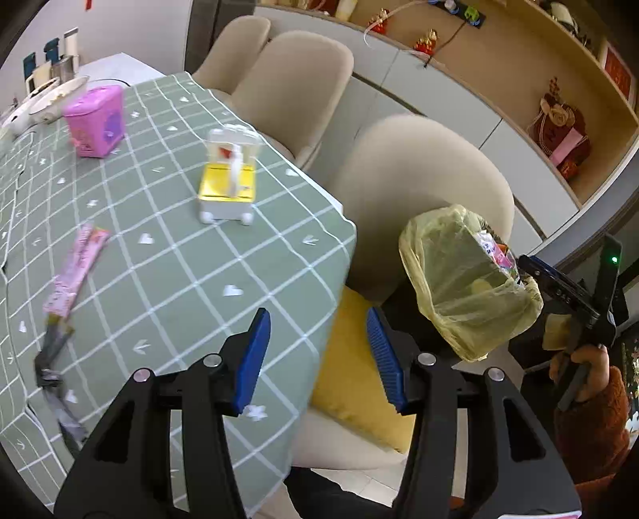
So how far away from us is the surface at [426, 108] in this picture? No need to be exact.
Roughly 67 centimetres

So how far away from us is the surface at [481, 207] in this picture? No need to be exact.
Roughly 37 centimetres

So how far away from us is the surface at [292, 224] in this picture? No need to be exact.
Roughly 27 centimetres

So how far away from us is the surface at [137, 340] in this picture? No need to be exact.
Roughly 16 centimetres

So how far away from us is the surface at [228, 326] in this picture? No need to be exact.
Roughly 19 centimetres

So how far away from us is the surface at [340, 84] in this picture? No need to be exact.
Roughly 63 centimetres

